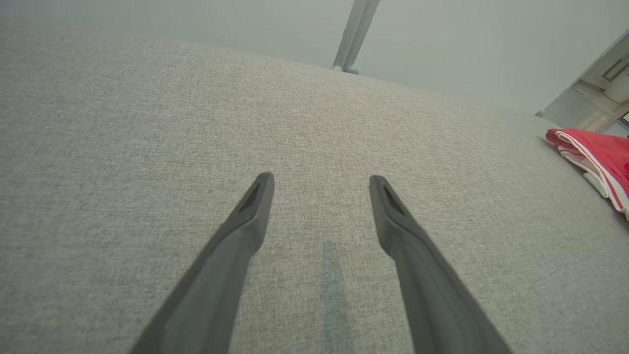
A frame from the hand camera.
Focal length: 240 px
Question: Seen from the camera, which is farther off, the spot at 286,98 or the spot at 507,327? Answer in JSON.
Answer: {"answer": "spot at 286,98"}

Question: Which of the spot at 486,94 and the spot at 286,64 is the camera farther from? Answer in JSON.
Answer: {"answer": "spot at 486,94"}

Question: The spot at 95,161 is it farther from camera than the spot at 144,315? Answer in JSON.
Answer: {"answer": true}

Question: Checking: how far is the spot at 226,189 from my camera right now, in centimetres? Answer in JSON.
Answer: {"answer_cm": 13.6}

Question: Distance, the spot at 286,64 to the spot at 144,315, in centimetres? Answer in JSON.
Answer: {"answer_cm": 26.1}

